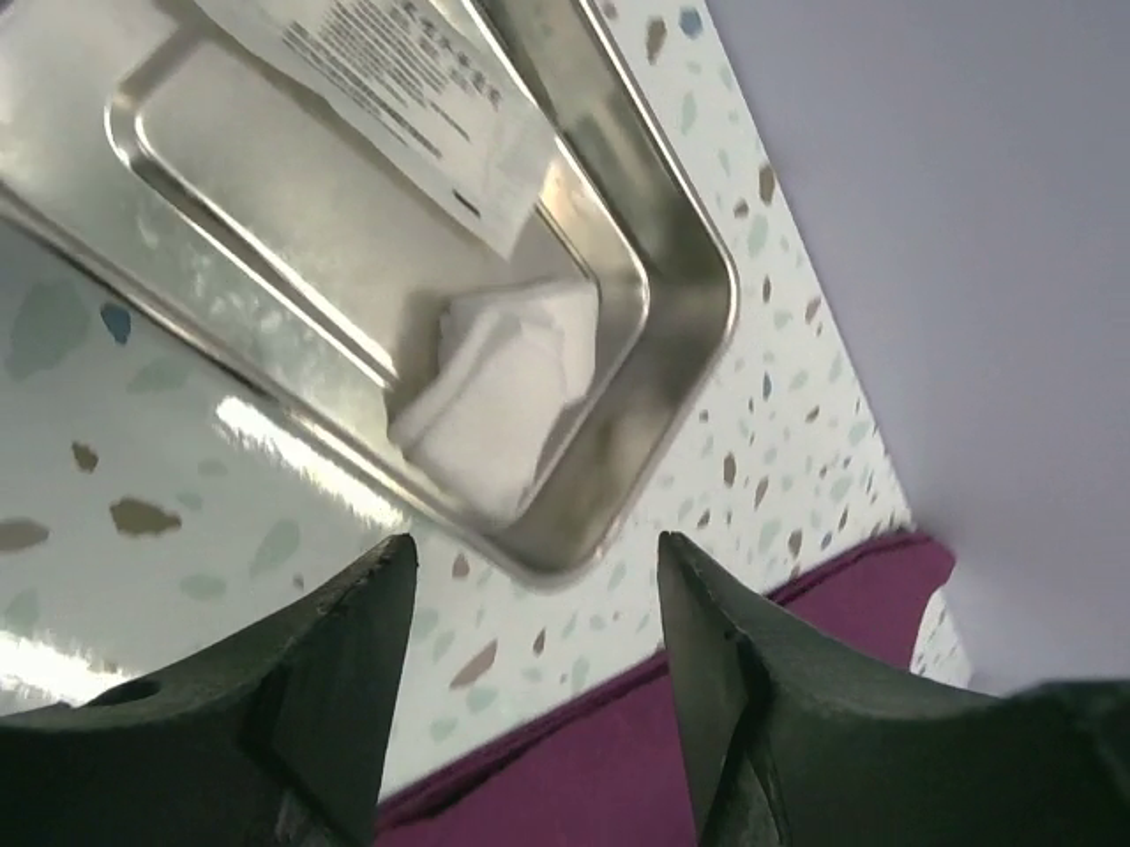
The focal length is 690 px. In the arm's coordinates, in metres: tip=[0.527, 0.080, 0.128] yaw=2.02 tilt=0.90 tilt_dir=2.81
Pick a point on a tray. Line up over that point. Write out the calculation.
Tray: at (698, 300)
Spot straight below the gripper: (320, 437)
Gap right in the picture ~ 0.163 m
Gap up in the picture ~ 0.040 m
Picture right, in the arm's axes = (cos(yaw), sin(yaw)) = (cos(2.02), sin(2.02)) = (-0.434, 0.901)
Picture up, in the arm's axes = (-sin(yaw), cos(yaw)) = (-0.901, -0.434)
Move = gap right * picture right + gap up * picture up = 0.163 * (-0.434, 0.901) + 0.040 * (-0.901, -0.434) = (-0.107, 0.130) m
Target = tip + move = (0.527, 0.080) + (-0.107, 0.130) = (0.420, 0.210) m
Length of the move = sqrt((-0.107)**2 + 0.130**2) = 0.168 m
Lined up before moving (within 0.02 m)? 0.168 >= 0.02, so no
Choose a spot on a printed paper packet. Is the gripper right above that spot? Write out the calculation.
Printed paper packet: at (391, 90)
Spot straight below the gripper: (320, 437)
Gap right in the picture ~ 0.031 m
Gap up in the picture ~ 0.110 m
Picture right, in the arm's axes = (cos(yaw), sin(yaw)) = (cos(2.02), sin(2.02)) = (-0.434, 0.901)
Picture up, in the arm's axes = (-sin(yaw), cos(yaw)) = (-0.901, -0.434)
Move = gap right * picture right + gap up * picture up = 0.031 * (-0.434, 0.901) + 0.110 * (-0.901, -0.434) = (-0.113, -0.020) m
Target = tip + move = (0.527, 0.080) + (-0.113, -0.020) = (0.414, 0.060) m
Length of the move = sqrt((-0.113)**2 + (-0.020)**2) = 0.115 m
Lined up (within 0.02 m)? 0.115 >= 0.02, so no
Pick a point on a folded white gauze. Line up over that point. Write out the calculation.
Folded white gauze: at (504, 397)
Spot straight below the gripper: (320, 437)
Gap right in the picture ~ 0.059 m
Gap up in the picture ~ 0.009 m
Picture right, in the arm's axes = (cos(yaw), sin(yaw)) = (cos(2.02), sin(2.02)) = (-0.434, 0.901)
Picture up, in the arm's axes = (-sin(yaw), cos(yaw)) = (-0.901, -0.434)
Move = gap right * picture right + gap up * picture up = 0.059 * (-0.434, 0.901) + 0.009 * (-0.901, -0.434) = (-0.034, 0.049) m
Target = tip + move = (0.527, 0.080) + (-0.034, 0.049) = (0.493, 0.129) m
Length of the move = sqrt((-0.034)**2 + 0.049**2) = 0.060 m
Lined up before moving (within 0.02 m)? 0.060 >= 0.02, so no
